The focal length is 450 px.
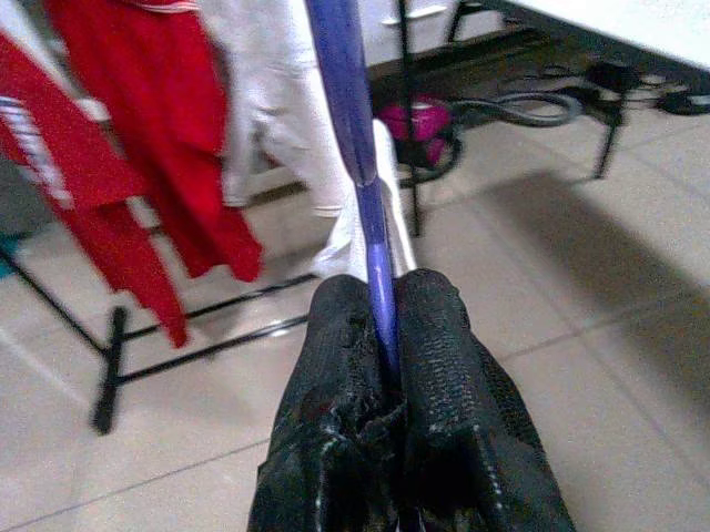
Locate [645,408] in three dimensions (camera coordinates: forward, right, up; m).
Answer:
(0.785, 0.523, -0.269)

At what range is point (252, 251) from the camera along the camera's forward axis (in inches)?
39.36

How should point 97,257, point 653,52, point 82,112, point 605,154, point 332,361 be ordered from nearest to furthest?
point 332,361, point 653,52, point 82,112, point 97,257, point 605,154

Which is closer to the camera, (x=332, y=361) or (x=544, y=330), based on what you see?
(x=332, y=361)

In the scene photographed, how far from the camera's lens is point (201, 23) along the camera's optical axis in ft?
2.121

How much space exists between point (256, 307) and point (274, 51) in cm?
62.7

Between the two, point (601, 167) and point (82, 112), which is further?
point (601, 167)

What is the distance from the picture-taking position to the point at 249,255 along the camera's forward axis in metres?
0.993

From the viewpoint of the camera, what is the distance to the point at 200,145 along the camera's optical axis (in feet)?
2.568

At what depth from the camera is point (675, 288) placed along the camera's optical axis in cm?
91.7

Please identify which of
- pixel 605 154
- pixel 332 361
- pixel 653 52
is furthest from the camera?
pixel 605 154

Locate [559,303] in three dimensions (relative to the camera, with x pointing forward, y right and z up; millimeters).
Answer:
(943, 442, -96)

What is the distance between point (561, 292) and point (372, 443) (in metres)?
1.009

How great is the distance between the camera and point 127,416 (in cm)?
95.9

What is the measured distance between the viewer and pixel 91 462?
902mm

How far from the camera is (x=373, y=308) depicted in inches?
3.13

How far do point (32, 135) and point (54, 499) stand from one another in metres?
0.701

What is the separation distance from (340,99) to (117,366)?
1143 mm

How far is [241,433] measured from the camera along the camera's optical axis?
887 mm

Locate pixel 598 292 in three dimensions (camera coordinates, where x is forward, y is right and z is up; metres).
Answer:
(0.942, 0.526, -0.072)

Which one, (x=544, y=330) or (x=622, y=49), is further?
(x=544, y=330)

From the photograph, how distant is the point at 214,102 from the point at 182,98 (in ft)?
0.169

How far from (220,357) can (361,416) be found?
1026mm
